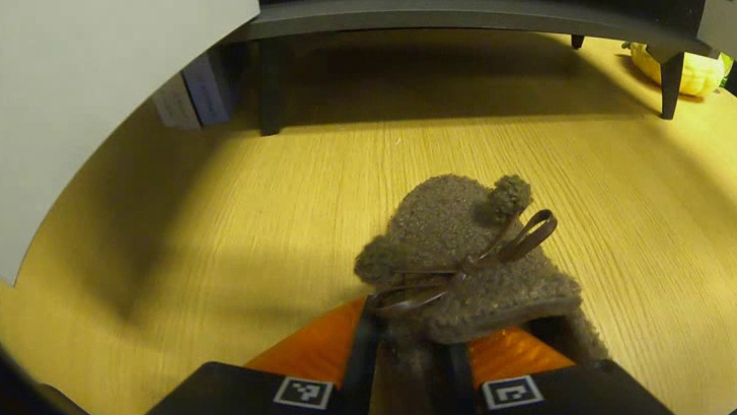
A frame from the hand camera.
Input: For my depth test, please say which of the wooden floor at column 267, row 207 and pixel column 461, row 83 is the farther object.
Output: Pixel column 461, row 83.
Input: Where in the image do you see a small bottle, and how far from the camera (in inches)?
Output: Not in view.
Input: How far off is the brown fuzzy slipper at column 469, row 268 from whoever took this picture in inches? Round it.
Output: Approximately 5 inches.
